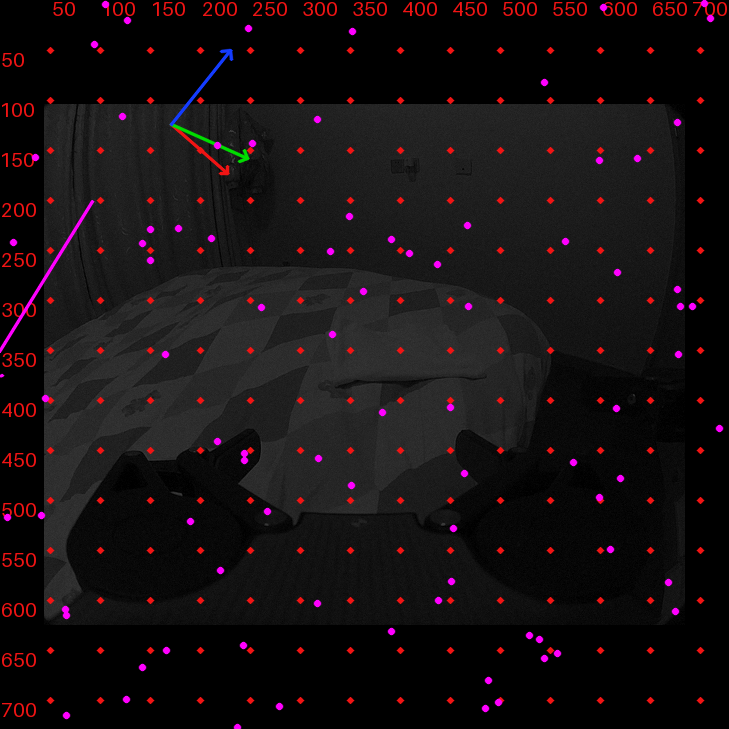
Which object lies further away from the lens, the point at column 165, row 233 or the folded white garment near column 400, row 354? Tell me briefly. Probably the point at column 165, row 233.
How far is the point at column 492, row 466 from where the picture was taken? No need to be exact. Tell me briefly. Close to 0.1 metres.
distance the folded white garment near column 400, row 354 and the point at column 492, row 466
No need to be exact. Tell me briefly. Somewhere around 0.4 metres.
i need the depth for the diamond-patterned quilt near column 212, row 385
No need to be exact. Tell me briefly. Its depth is about 0.5 metres.
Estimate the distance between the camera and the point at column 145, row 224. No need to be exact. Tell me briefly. 1.4 metres.
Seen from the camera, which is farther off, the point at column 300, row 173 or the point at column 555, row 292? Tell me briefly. The more distant is the point at column 300, row 173.
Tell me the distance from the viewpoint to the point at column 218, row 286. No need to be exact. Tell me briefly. Roughly 1.1 metres from the viewpoint.
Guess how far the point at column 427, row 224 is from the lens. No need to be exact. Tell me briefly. 1.6 metres, roughly.
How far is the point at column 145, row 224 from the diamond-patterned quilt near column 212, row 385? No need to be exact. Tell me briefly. About 1.7 metres apart.
